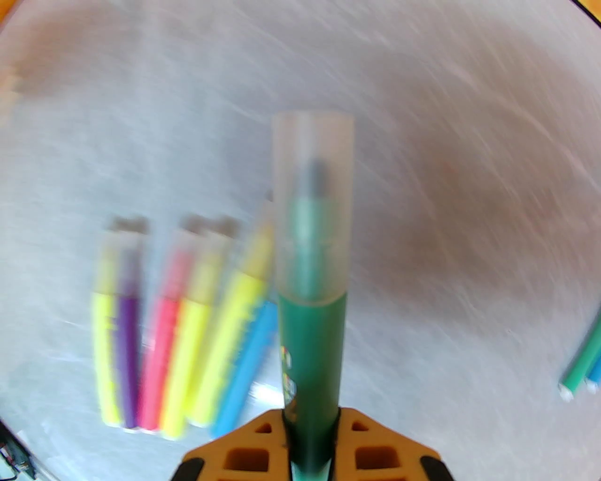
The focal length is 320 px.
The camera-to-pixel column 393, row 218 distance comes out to 15.5 cm.
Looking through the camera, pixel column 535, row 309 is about 15.5 cm away.
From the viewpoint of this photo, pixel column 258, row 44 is 14.9 cm away.
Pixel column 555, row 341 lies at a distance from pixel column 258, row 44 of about 27.0 cm.
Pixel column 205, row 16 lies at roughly 14.8 cm from the camera.
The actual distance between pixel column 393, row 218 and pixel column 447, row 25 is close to 14.0 cm.
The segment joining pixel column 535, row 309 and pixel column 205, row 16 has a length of 28.3 cm.
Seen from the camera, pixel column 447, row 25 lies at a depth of 14.2 cm.
